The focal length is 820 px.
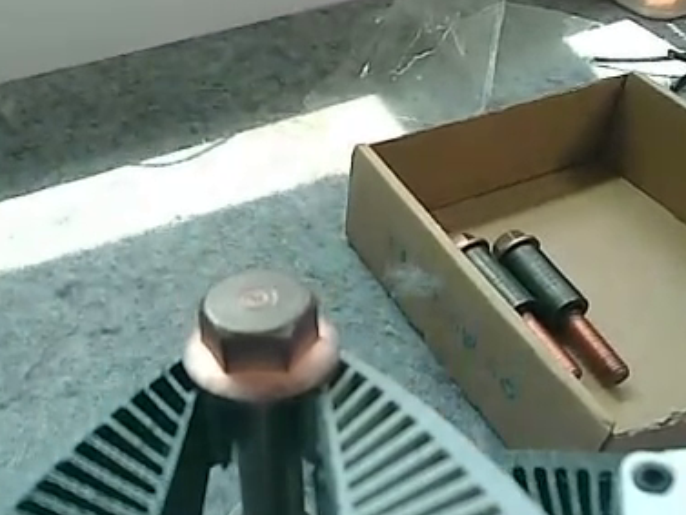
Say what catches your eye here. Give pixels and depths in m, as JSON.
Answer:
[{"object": "bolt", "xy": [259, 326], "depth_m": 0.101}]

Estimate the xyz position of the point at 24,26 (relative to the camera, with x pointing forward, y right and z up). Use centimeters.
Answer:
(43.7, -17.5, 12.7)

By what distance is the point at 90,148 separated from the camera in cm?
40.8

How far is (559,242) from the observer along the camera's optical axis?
0.38 meters

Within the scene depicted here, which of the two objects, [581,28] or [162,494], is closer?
[162,494]

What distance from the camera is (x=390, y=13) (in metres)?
0.52

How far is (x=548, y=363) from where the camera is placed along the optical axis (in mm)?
260

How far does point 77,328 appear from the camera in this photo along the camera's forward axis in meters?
0.32

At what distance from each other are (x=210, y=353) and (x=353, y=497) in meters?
0.03

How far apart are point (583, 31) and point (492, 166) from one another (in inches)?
7.55

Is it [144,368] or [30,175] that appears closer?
[144,368]

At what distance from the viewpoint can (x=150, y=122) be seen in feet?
1.41

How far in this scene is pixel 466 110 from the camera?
455 millimetres

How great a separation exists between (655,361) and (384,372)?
0.10 metres

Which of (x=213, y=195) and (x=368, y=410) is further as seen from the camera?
(x=213, y=195)

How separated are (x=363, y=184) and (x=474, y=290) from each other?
77 millimetres

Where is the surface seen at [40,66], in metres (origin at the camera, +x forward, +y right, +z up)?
(0.456, -0.173, 0.110)

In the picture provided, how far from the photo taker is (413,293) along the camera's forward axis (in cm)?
32.4
